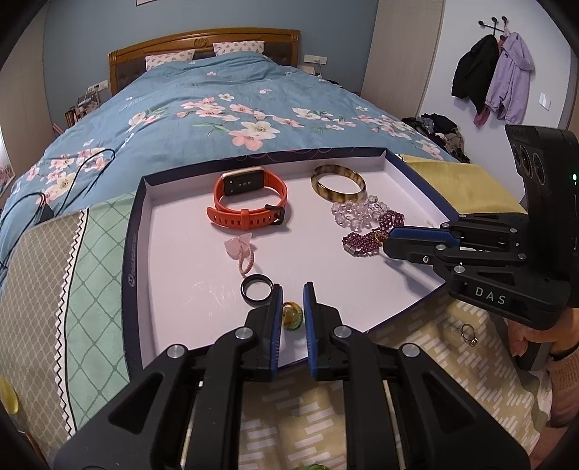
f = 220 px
Can you tell how far the point at [350, 343] is from the camera? In m, please. Approximately 0.071 m.
Checking: how far is the tray seen at [145, 231] from my camera right now? In m, please. Approximately 0.160 m.
How much distance separates the camera from the point at [258, 399]? In m, please. Close to 0.099 m.
How far do you reckon the tray seen at [145, 231] is from the point at [317, 371]? In m, please. Around 0.170 m, point to point.
From this vantage point, how far off is the point at [208, 106]? In m, please. It's 0.548 m away.
Going by depth from the camera, is the point at [317, 371] the nearer one relative to the point at [148, 191]? (yes/no) yes
How much distance lies between the point at [330, 98] and the point at [133, 90], point to point? In m, please. Just about 1.228 m.
At what distance from the camera does the point at [330, 98] appear? In m, please. The point at [330, 98] sits about 0.908 m away.
